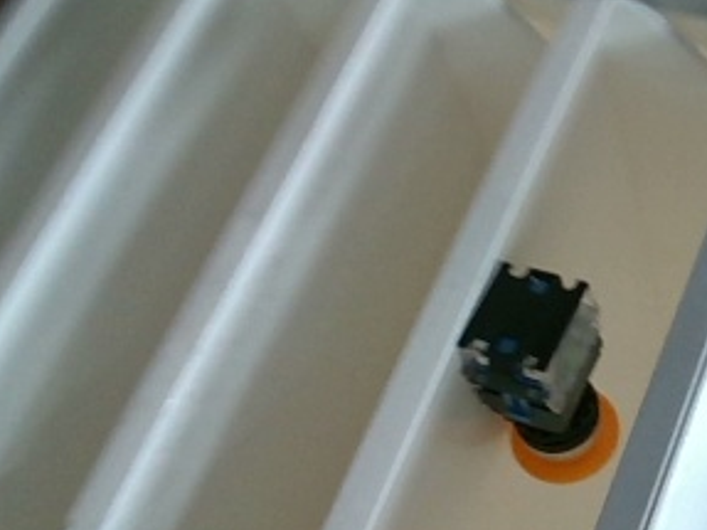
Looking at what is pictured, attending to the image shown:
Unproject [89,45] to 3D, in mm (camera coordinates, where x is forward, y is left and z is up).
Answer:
(377, 99, 83)

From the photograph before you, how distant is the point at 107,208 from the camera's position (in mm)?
325

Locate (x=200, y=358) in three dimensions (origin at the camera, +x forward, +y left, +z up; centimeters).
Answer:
(27.8, 4.3, -2.7)

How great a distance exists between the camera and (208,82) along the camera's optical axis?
347mm

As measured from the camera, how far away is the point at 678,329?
0.737 ft

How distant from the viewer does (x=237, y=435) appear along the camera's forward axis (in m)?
0.286

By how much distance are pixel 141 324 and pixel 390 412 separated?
0.117 meters

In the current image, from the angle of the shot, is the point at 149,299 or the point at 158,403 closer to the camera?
the point at 158,403

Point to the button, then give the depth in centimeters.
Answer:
[535, 368], 25.7 centimeters

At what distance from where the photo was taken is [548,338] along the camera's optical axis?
260 mm

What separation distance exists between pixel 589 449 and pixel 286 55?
18.4 centimetres

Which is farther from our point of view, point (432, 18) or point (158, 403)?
point (432, 18)

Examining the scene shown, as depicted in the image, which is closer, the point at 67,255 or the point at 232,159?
the point at 67,255

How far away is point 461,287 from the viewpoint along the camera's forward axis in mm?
261

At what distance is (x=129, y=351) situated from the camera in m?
0.331

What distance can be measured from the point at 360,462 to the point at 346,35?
0.137 metres

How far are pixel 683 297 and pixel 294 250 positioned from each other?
4.82 inches

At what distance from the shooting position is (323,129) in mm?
297
